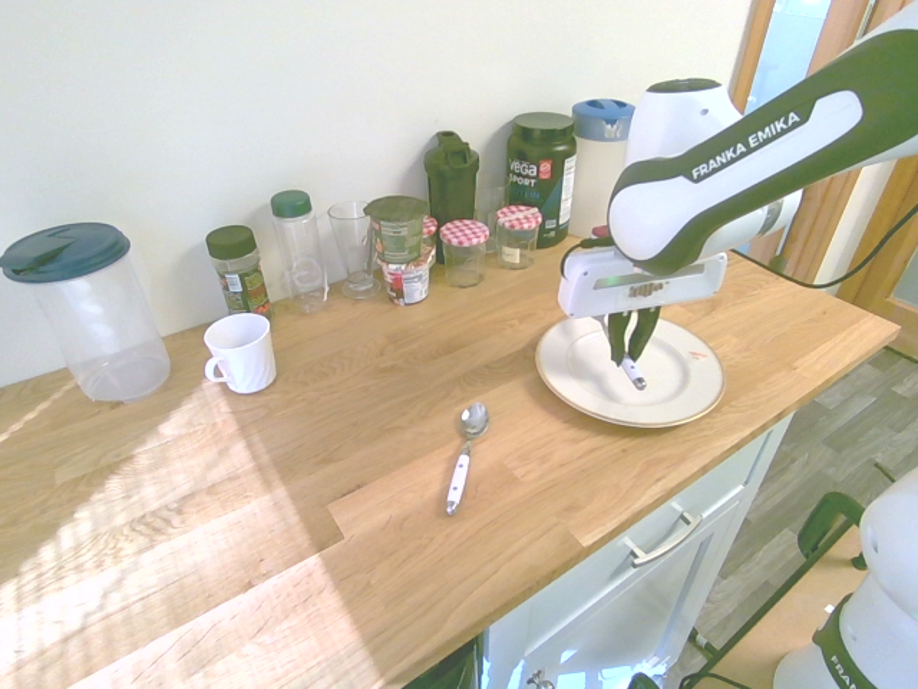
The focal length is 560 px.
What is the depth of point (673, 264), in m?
0.474
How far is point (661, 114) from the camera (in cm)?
52.5
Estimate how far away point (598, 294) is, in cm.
65.4
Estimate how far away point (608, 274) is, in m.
0.642
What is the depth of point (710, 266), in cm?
65.9
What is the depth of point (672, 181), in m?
0.442
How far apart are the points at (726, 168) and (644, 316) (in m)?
0.308
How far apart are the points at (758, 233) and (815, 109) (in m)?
0.161
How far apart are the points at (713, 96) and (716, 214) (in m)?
0.157
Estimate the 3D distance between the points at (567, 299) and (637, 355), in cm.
15.4
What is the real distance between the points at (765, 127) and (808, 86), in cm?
3.2
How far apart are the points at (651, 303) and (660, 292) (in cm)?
1.7
